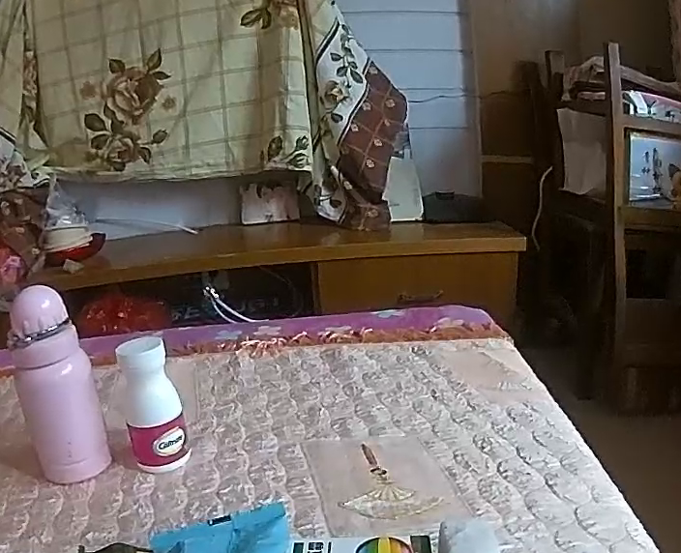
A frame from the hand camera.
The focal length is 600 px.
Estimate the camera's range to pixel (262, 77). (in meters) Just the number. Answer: 1.541
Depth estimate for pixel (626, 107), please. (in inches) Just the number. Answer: 51.3
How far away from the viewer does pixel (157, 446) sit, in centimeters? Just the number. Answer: 45.0
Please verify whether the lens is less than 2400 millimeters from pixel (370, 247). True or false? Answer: true
